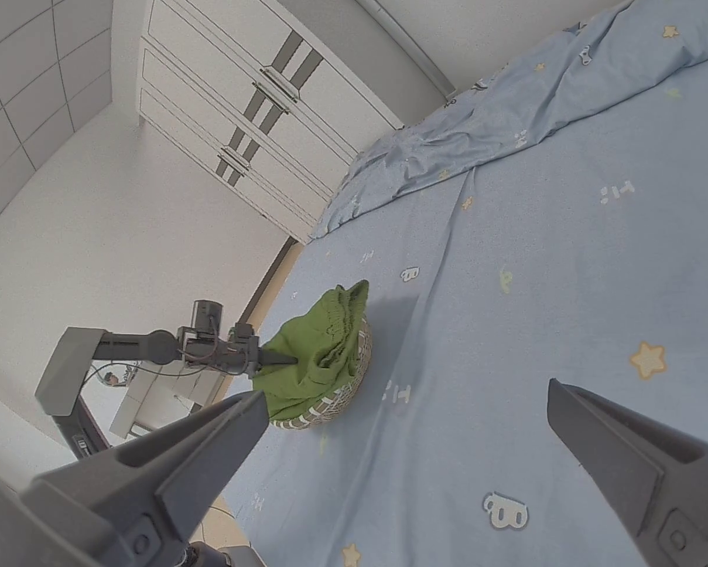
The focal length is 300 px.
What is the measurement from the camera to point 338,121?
1.37 metres

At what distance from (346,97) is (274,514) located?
1.47 m

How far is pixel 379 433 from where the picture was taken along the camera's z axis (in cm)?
43.5

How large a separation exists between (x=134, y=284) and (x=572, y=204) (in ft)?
11.91

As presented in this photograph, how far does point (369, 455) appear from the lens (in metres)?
0.42

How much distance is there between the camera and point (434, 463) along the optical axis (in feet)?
1.11

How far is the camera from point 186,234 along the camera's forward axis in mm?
3176

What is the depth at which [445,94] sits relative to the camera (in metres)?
1.47

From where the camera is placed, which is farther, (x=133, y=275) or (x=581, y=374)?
(x=133, y=275)

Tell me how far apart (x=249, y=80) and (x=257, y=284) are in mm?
2547

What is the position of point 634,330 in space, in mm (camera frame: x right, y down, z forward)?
(275, 57, 226)

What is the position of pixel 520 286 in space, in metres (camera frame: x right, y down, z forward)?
(0.225, 0.008, 0.377)

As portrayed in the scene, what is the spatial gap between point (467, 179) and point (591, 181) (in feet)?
1.03

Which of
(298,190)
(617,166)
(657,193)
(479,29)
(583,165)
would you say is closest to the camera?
(657,193)

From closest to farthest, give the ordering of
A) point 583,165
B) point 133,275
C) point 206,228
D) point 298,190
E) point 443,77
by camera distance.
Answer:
point 583,165, point 443,77, point 298,190, point 133,275, point 206,228

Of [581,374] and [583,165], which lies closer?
[581,374]

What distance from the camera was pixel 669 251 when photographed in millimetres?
219

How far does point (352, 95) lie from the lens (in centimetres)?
121.0

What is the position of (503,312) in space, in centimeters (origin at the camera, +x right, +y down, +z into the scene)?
(20.0, 4.2, 37.9)

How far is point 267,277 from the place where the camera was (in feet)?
12.18

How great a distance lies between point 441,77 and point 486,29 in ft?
1.23

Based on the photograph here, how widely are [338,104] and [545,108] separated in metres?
1.05

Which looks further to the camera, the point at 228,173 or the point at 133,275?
the point at 133,275
